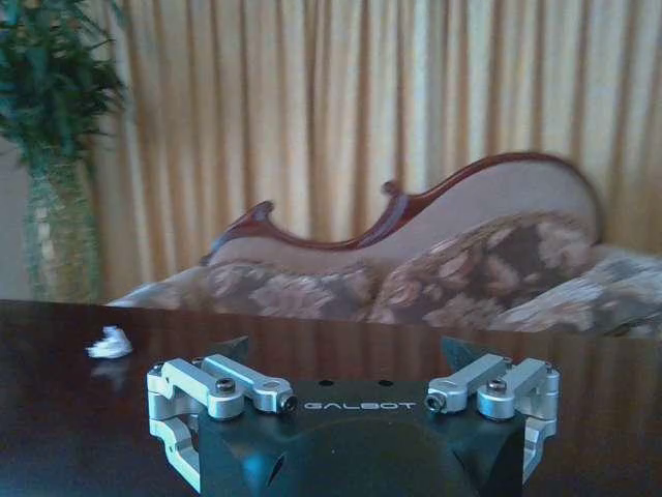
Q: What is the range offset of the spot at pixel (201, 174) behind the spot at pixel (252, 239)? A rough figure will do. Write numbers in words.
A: two feet
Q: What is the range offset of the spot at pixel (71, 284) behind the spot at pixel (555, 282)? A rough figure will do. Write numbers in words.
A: two feet
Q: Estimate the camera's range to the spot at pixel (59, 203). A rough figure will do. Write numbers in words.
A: six feet
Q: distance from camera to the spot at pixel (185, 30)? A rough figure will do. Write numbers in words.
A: eight feet
